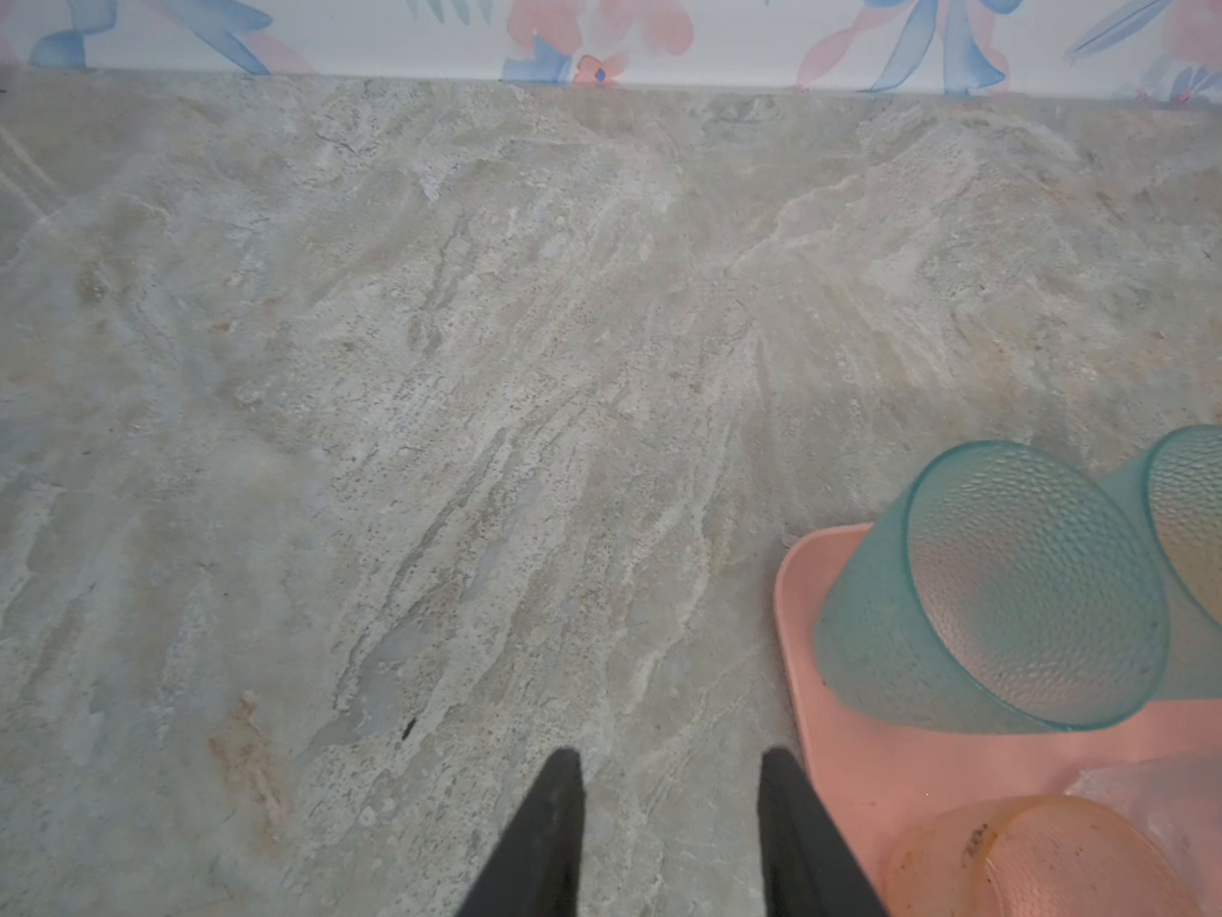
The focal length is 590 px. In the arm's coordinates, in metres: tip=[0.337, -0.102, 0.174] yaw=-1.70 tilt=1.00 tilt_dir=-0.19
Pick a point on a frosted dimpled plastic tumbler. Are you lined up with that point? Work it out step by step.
Frosted dimpled plastic tumbler: pixel (1219, 511)
Spot straight below the gripper: (626, 801)
Gap right in the image ≈ 0.183 m
Gap up in the image ≈ 0.073 m
Image right, in the arm's axes = (cos(yaw), sin(yaw)) = (cos(-1.70), sin(-1.70)) = (-0.129, -0.992)
Image up, in the arm's axes = (-sin(yaw), cos(yaw)) = (0.992, -0.129)
Move = gap right × image right + gap up × image up = 0.183 × (-0.129, -0.992) + 0.073 × (0.992, -0.129) = (0.049, -0.191) m
Goal = tip + move = (0.337, -0.102) + (0.049, -0.191) = (0.386, -0.293) m
Length of the move = √(0.049² + (-0.191)²) = 0.197 m
Lined up (within 0.02 m)? 0.197 ≥ 0.02, so no
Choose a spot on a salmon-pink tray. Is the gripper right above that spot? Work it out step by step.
Salmon-pink tray: pixel (892, 775)
Spot straight below the gripper: (626, 801)
Gap right in the image ≈ 0.111 m
Gap up in the image ≈ 0.008 m
Image right, in the arm's axes = (cos(yaw), sin(yaw)) = (cos(-1.70), sin(-1.70)) = (-0.129, -0.992)
Image up, in the arm's axes = (-sin(yaw), cos(yaw)) = (0.992, -0.129)
Move = gap right × image right + gap up × image up = 0.111 × (-0.129, -0.992) + 0.008 × (0.992, -0.129) = (-0.006, -0.111) m
Goal = tip + move = (0.337, -0.102) + (-0.006, -0.111) = (0.331, -0.213) m
Length of the move = √((-0.006)² + (-0.111)²) = 0.111 m
Lined up (within 0.02 m)? 0.111 ≥ 0.02, so no
